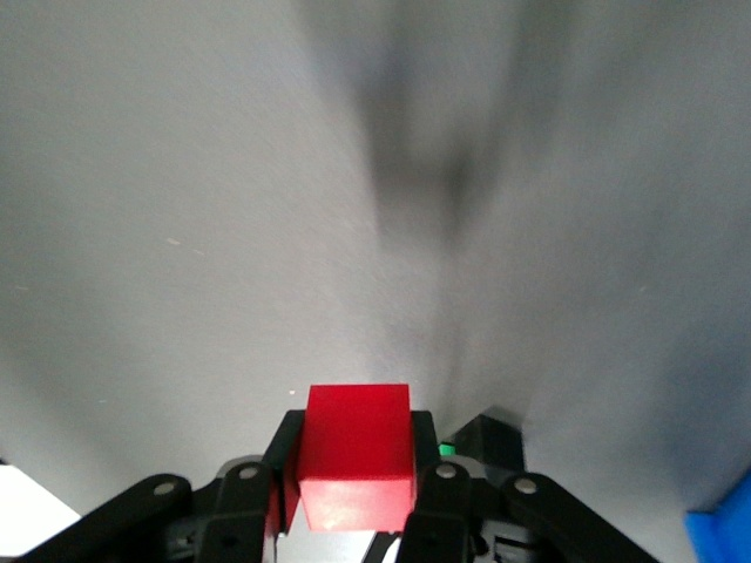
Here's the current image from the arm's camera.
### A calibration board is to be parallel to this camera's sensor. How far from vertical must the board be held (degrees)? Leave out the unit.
48

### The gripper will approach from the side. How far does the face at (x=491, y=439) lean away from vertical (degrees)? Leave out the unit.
8

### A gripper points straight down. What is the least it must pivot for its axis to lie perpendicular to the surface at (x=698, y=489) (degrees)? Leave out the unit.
0

